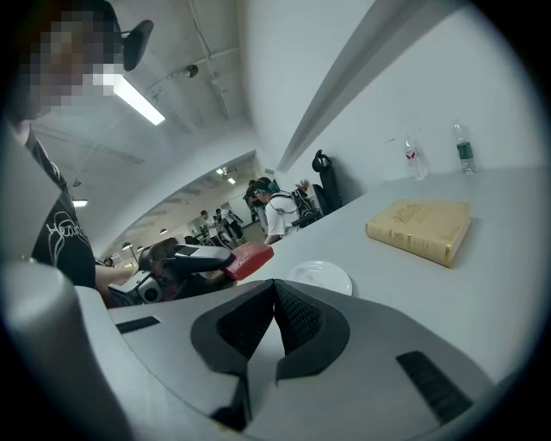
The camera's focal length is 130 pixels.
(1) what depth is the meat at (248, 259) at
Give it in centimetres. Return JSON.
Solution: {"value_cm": 14.5}
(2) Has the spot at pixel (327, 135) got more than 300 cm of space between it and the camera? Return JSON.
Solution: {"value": false}
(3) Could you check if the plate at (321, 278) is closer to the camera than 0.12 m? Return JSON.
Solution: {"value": false}
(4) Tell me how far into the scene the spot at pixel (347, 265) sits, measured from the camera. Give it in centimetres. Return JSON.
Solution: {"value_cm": 26.2}
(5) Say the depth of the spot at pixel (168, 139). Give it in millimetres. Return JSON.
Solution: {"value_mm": 2245}
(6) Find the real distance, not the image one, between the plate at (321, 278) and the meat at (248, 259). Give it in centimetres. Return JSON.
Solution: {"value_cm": 19.2}
